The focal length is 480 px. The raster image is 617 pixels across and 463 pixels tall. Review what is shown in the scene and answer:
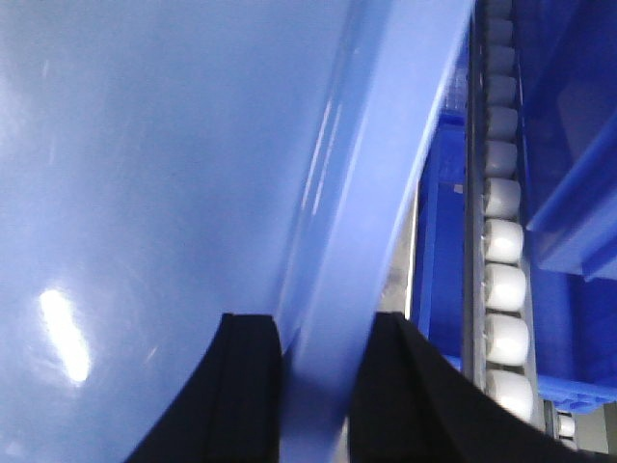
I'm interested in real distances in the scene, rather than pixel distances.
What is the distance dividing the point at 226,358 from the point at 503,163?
317mm

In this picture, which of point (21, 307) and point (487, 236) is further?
point (487, 236)

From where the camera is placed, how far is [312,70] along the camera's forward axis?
18.7 cm

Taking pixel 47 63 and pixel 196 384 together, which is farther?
pixel 47 63

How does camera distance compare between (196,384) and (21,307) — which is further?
(21,307)

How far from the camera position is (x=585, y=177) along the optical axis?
0.794ft

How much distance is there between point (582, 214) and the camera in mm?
250

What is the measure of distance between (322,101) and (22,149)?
0.12 m

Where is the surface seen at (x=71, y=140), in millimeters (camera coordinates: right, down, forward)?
(-95, -30, 194)

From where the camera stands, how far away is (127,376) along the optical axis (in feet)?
0.59

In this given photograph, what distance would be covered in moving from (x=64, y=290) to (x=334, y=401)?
133 millimetres

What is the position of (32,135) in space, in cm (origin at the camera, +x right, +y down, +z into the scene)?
(-11.0, -3.2, 19.2)

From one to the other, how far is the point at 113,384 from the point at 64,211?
0.07m

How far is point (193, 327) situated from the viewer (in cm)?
18.4

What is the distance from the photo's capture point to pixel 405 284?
0.28 meters

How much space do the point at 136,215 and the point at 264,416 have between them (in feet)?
0.44

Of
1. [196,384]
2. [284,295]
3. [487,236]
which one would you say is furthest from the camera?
[487,236]

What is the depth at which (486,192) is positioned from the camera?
348 millimetres

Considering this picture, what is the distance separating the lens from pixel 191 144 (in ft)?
0.65

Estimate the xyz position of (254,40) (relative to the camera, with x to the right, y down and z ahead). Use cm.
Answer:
(-2.1, -6.9, 19.0)

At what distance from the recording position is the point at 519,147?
0.36m

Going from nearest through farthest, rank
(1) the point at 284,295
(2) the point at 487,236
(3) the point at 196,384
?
(3) the point at 196,384
(1) the point at 284,295
(2) the point at 487,236

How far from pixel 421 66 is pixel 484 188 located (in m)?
0.28
